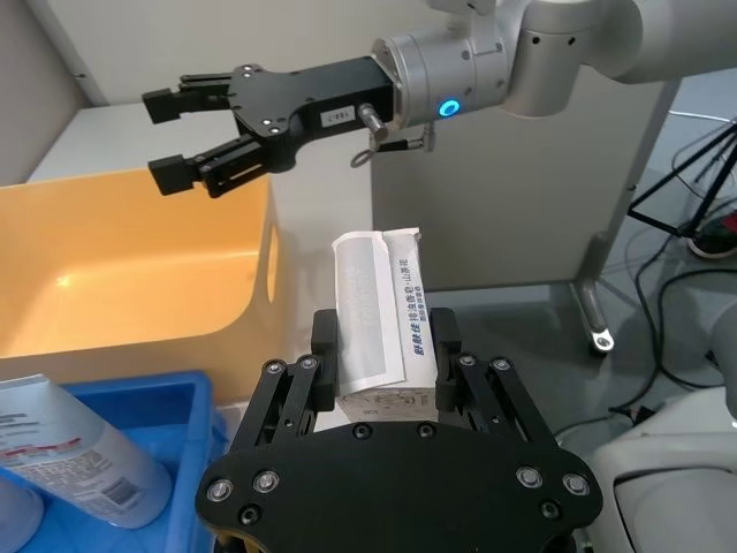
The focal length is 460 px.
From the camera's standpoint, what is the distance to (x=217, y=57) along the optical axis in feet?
2.410

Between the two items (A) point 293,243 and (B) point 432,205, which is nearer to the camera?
(A) point 293,243

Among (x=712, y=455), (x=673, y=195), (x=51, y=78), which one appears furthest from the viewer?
(x=673, y=195)

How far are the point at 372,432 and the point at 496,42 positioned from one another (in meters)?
0.250

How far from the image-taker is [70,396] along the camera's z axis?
234mm

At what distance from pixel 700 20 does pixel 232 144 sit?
0.286 metres

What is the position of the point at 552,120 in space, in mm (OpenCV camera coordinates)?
(354, -300, 864)

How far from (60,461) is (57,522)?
13.7 centimetres

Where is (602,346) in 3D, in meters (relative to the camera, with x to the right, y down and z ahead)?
(0.595, 0.175, 1.140)

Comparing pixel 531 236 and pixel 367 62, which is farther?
pixel 531 236

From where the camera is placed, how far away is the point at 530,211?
3.423 ft

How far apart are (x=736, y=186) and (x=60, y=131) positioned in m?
2.000

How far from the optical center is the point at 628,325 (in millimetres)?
1256

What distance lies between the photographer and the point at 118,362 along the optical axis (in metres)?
0.314

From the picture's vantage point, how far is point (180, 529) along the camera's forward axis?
0.261 m

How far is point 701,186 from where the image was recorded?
1.584m

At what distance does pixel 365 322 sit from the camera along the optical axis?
166mm

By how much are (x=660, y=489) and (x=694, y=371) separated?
732mm

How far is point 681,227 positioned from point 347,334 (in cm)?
160.5

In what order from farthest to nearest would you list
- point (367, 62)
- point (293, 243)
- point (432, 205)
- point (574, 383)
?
1. point (574, 383)
2. point (432, 205)
3. point (293, 243)
4. point (367, 62)

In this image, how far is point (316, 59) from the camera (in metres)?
0.745

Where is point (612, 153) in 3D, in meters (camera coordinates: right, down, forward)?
(0.508, -0.256, 0.934)

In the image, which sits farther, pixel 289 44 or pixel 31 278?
pixel 289 44
